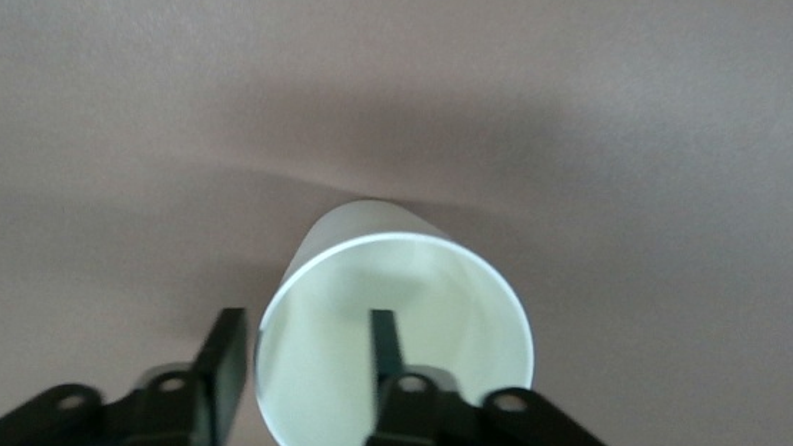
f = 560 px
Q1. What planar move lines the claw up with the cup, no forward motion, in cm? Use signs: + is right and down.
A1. [2.2, -1.4]

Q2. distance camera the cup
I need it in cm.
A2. 22.7

